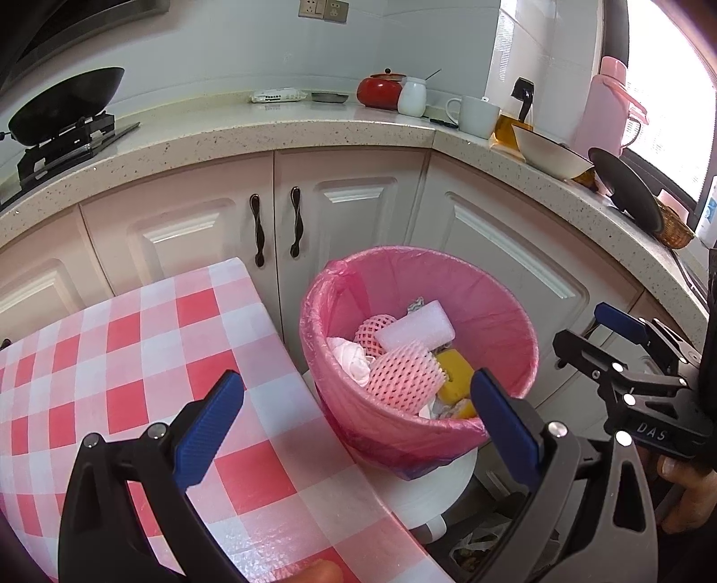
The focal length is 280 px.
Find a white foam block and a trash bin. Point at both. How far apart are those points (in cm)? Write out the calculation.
White foam block: pixel (415, 325), depth ≈ 31.7 cm
Trash bin: pixel (507, 314), depth ≈ 29.2 cm
Offset across the image ≈ 11.0 cm
Depth offset = 31.7 − 29.2 = 2.5 cm
Total distance = √(offset across the image² + depth offset²) = √(11.0² + 2.5²) = 11.3 cm
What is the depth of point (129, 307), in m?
0.286
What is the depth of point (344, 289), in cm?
31.3
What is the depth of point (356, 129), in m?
0.343
